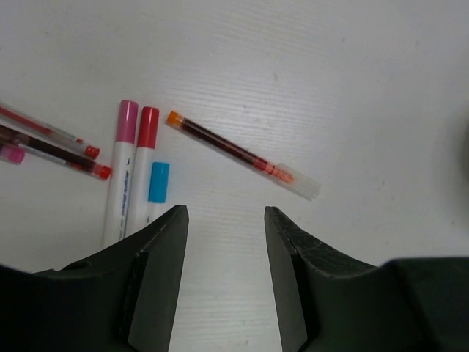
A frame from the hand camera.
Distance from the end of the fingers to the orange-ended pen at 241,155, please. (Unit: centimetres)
8.7
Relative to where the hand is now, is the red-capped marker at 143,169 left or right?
left
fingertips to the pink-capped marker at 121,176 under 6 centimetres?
No.
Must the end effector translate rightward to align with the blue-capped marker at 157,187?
No.
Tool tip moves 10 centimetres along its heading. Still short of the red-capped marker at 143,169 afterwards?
No.
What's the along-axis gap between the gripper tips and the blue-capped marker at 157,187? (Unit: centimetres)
4.7
